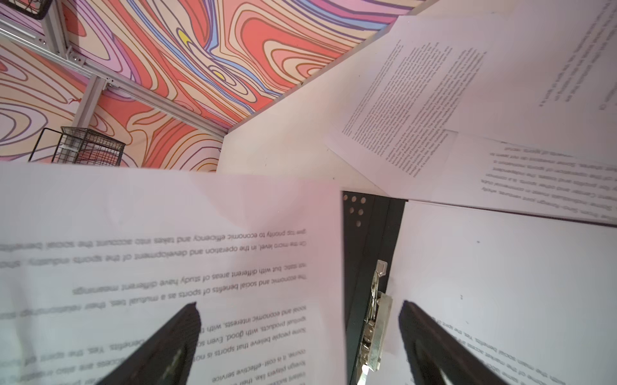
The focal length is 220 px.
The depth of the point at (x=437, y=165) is 9.4 inches.
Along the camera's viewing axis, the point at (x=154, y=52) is 21.6 inches out.
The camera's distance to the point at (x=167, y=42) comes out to 20.0 inches.
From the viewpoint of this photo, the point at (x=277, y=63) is 19.6 inches away.
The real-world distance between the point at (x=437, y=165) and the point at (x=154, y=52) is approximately 26.6 inches.
